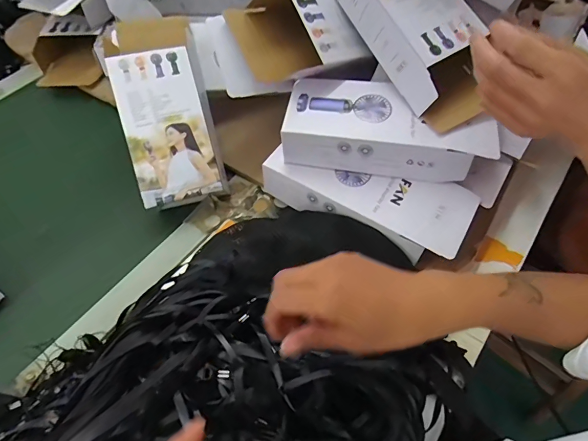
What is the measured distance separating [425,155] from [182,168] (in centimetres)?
29.6

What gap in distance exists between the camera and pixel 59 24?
0.689m

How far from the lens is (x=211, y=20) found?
1.562ft

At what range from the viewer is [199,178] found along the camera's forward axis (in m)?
0.510

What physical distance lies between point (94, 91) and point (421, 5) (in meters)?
0.536

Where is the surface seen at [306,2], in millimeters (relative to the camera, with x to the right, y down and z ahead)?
(16, -259, 473)

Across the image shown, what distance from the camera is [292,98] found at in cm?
49.0

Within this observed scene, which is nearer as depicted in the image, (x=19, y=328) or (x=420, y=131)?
(x=420, y=131)

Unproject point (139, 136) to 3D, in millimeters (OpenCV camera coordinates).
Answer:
(-187, -103, 509)

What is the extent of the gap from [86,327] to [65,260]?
0.126 metres

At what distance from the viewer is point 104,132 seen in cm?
66.2

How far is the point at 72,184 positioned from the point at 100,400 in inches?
14.92

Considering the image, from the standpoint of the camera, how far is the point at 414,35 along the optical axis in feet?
1.391

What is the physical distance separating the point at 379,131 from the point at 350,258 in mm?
215

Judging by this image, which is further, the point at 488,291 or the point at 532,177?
the point at 532,177

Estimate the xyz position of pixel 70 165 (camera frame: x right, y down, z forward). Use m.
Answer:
(-0.334, -0.083, 0.634)

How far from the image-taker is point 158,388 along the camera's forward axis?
35.3cm

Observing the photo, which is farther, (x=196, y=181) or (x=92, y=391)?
(x=196, y=181)

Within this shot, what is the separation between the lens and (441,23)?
0.432 m

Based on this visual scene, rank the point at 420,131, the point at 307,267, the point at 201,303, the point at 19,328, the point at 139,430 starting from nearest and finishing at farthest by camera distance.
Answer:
the point at 307,267, the point at 139,430, the point at 201,303, the point at 420,131, the point at 19,328

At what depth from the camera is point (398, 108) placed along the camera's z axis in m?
0.463

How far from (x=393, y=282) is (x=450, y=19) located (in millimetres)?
330

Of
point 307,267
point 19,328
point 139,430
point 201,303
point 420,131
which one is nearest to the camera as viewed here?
point 307,267
